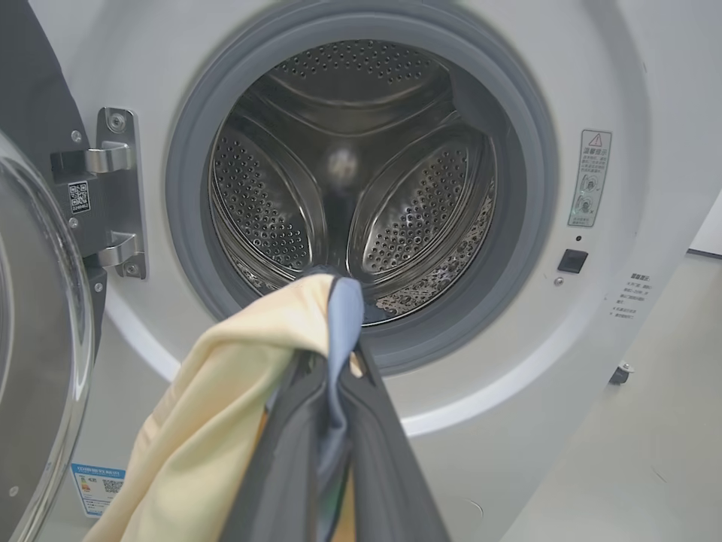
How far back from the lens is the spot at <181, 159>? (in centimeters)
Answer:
27.2
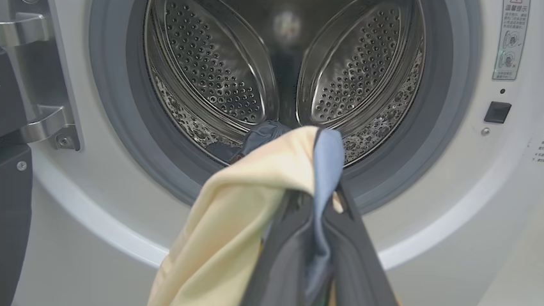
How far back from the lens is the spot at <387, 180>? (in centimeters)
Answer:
33.4
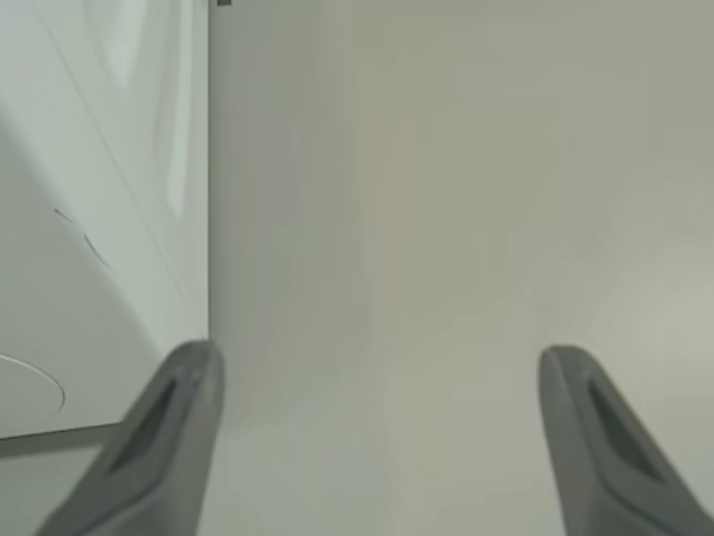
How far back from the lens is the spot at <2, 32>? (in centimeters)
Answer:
24.0
